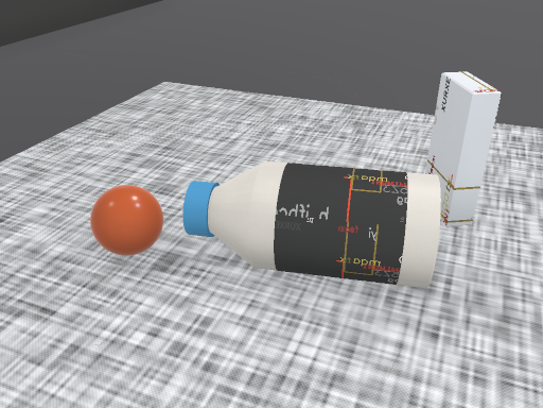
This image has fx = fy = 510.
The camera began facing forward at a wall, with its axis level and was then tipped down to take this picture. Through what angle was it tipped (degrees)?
30 degrees
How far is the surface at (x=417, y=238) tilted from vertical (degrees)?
24 degrees
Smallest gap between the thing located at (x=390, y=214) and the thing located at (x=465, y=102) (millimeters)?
30 mm
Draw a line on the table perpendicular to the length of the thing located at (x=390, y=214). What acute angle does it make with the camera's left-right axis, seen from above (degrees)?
79 degrees
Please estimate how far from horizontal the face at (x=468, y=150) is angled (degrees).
90 degrees
